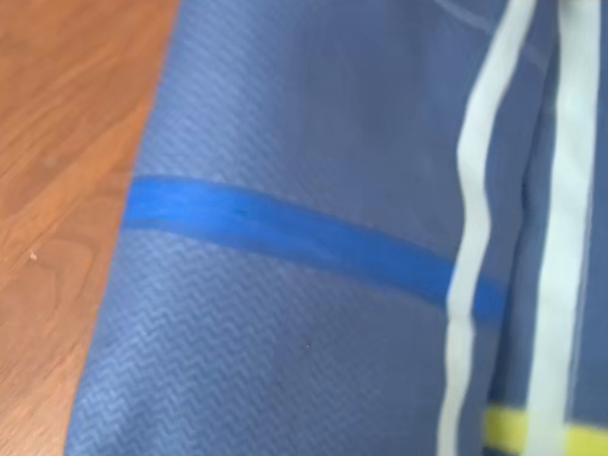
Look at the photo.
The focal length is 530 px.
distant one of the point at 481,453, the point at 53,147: The point at 53,147
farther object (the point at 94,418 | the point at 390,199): The point at 390,199
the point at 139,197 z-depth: 10 cm
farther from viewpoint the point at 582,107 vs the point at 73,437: The point at 582,107
